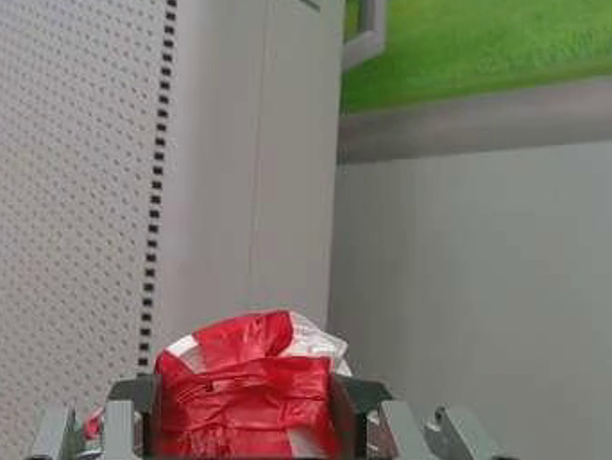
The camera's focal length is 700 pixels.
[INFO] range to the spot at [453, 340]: 1038 millimetres
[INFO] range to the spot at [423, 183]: 1091 millimetres
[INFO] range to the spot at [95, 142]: 706 millimetres
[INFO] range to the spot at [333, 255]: 1169 millimetres
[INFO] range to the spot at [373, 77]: 1161 millimetres
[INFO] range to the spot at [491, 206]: 1026 millimetres
